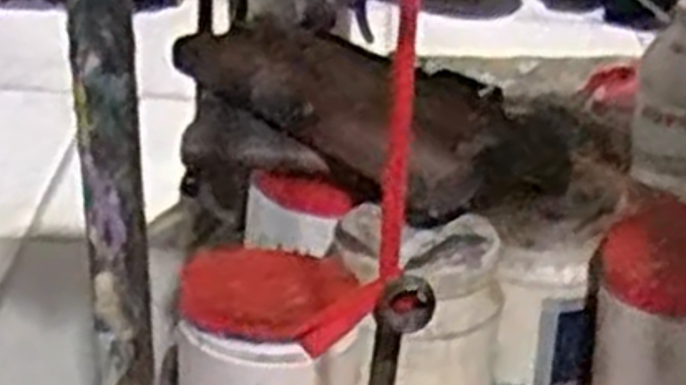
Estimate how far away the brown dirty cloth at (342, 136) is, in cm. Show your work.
Opposite edges: (174, 67), (625, 183)
Physical span: about 31.1 cm
Span in the image = sqrt((625 - 174)^2 + (183 - 67)^2) = 466 px
Focal length: about 1260 px
Depth = focal length * physical span / span in the image = 1260 * 31.1 / 466 = 84.1 cm
